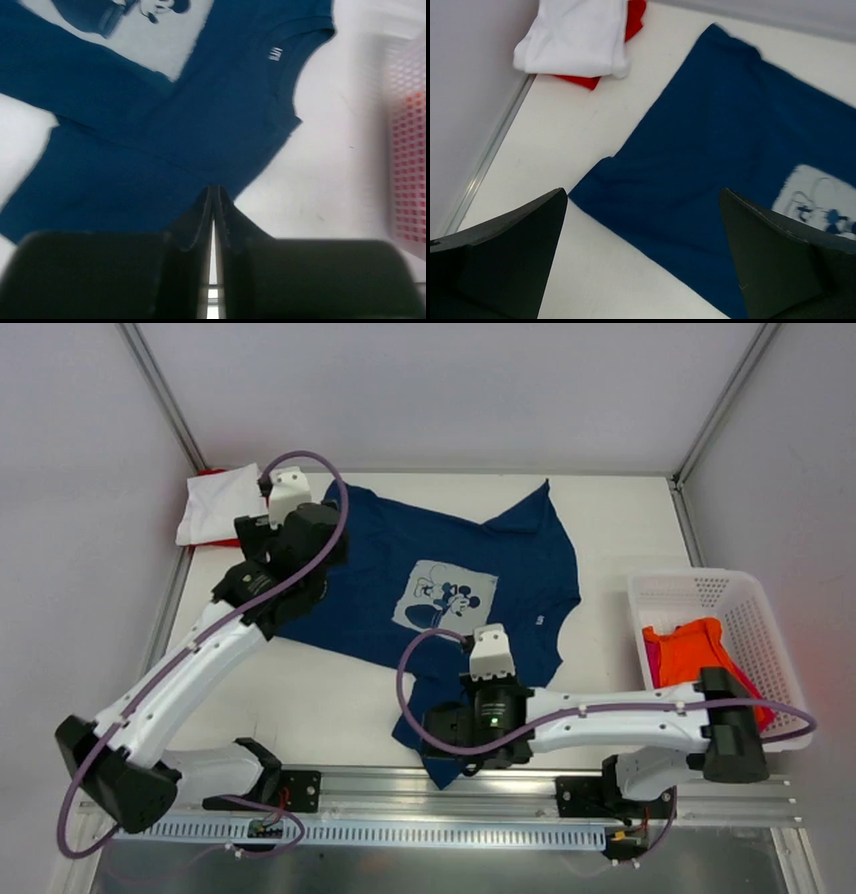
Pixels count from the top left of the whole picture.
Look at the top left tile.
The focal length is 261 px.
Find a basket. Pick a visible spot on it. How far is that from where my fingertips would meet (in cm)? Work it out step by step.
Where the fingertips would meet: pixel (211, 189), depth ≈ 14.9 cm
Basket: pixel (407, 99), depth ≈ 34.0 cm
Ahead = object depth − fingertip depth = 34.0 − 14.9 = 19.1 cm
Right of the fingertips ≈ 25.5 cm
Down from the fingertips ≈ -9.6 cm
Total distance = √(ahead² + right² + down²) = √(19.1² + 25.5² + (-9.6)²) = 33.3 cm
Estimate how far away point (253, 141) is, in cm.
31.9
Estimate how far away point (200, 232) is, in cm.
8.2
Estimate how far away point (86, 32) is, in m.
0.29
